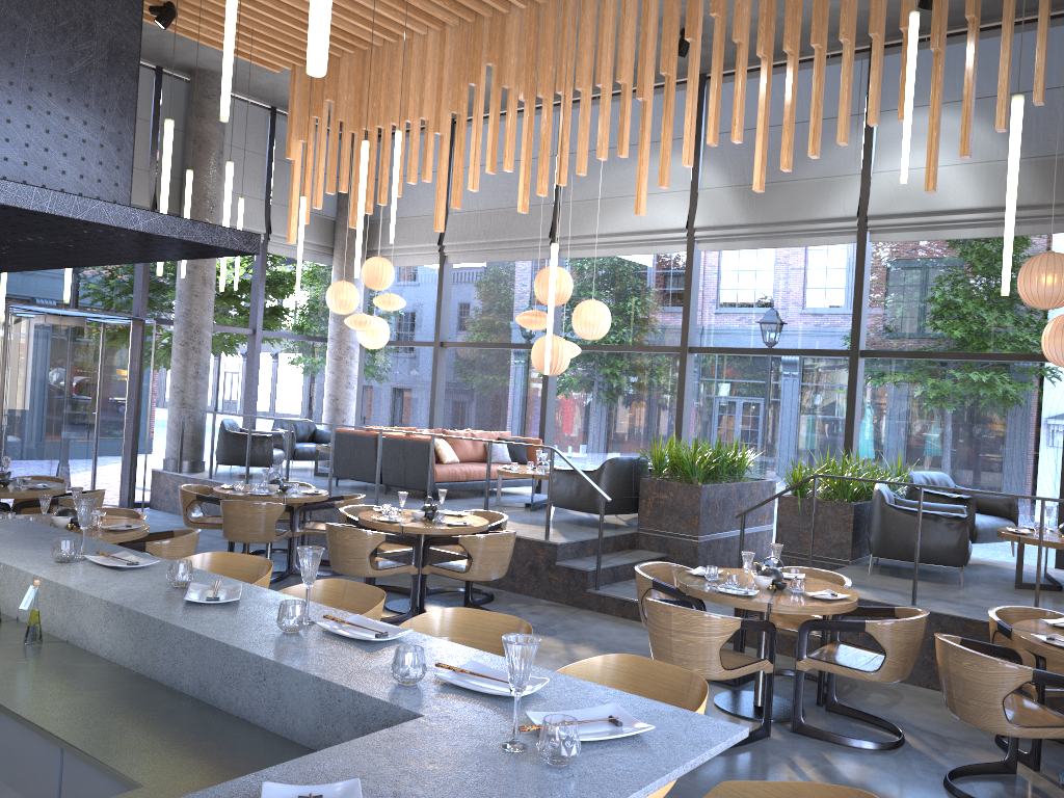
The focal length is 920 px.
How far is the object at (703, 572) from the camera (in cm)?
597.6
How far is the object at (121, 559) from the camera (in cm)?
347.8
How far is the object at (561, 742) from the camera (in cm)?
184.0
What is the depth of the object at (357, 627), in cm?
272.1
